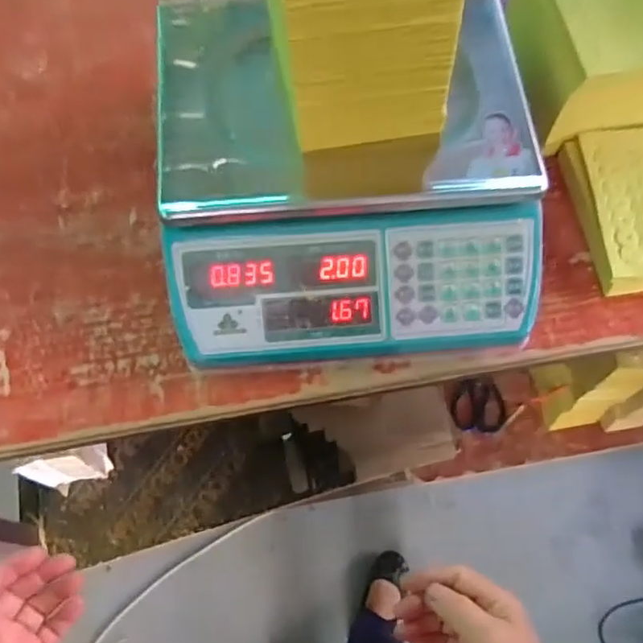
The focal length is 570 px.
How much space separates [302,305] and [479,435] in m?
0.646

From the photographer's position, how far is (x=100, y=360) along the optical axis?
0.499m

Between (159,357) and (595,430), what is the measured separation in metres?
0.823

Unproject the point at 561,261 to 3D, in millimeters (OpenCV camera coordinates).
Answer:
(224, -52, 534)

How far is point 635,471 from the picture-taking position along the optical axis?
122.5 cm

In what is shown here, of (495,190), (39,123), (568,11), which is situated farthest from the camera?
(39,123)

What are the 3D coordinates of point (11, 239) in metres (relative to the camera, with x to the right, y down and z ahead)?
(-0.284, -0.070, 0.552)

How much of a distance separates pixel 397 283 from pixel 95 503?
74.9cm

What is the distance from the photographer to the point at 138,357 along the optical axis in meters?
0.500

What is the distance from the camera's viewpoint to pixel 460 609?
36.9 cm

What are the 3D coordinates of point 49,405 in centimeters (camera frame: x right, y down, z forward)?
(-22.8, 7.3, 48.0)

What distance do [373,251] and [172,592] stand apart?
1059 mm

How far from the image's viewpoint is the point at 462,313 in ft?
1.526

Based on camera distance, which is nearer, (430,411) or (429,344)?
(429,344)

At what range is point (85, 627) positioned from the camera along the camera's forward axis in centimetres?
112.1

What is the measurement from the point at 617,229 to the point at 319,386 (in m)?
0.300

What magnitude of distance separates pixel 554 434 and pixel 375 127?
73.2 cm

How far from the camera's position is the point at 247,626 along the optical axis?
1224 millimetres

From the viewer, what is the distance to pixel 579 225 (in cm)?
55.0

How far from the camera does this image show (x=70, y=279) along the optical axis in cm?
53.5

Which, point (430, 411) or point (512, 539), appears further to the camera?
point (512, 539)

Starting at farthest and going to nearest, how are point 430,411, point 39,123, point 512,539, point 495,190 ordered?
point 512,539 > point 430,411 > point 39,123 > point 495,190

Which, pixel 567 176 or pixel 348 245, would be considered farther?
pixel 567 176
